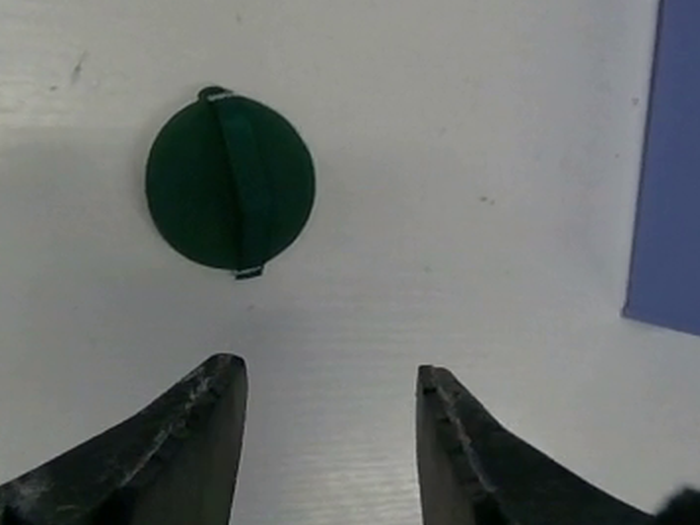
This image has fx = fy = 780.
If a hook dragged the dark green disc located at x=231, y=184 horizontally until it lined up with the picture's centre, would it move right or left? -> right
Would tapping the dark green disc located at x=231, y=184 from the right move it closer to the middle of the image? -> no
